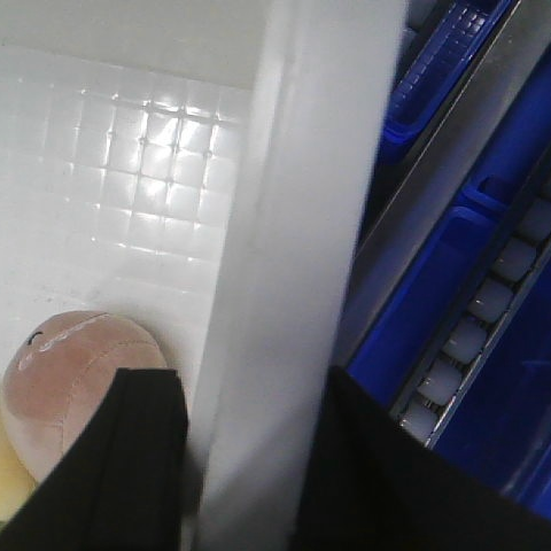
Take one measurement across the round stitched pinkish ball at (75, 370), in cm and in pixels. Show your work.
Physical span ≈ 7.1 cm
Edge pixels: (7, 433), (130, 320)
Span in pixels = √((130 − 7)² + (433 − 320)²) = 167 px
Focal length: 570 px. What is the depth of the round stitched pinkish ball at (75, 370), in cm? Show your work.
Depth = focal length × physical span / span in pixels = 570 × 7.1 / 167 = 24.2 cm
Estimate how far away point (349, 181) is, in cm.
7.7
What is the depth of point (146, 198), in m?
0.297
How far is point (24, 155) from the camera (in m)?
0.300
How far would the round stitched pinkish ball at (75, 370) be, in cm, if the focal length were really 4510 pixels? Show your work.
Depth = focal length × physical span / span in pixels = 4510 × 7.1 / 167 = 191.7 cm
